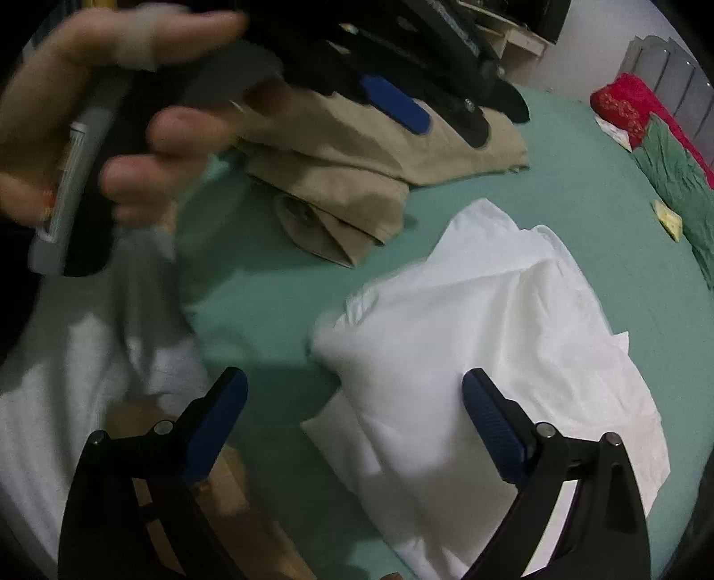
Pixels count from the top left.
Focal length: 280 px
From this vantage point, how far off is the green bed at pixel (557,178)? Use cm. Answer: about 28.7 centimeters
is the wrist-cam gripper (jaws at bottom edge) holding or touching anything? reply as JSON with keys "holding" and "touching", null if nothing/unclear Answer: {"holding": null, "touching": null}
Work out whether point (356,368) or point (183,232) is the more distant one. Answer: point (183,232)
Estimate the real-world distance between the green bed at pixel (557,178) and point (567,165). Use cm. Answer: about 8.8 centimeters
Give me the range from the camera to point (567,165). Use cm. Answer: about 31.7 centimeters
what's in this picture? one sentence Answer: A gripper's view over a bed with a crumpled white cloth and a folded tan cloth on it, while a person's hand holds a black gripper-like device at the upper left and pillows sit at the far end.
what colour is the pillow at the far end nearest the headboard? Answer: red
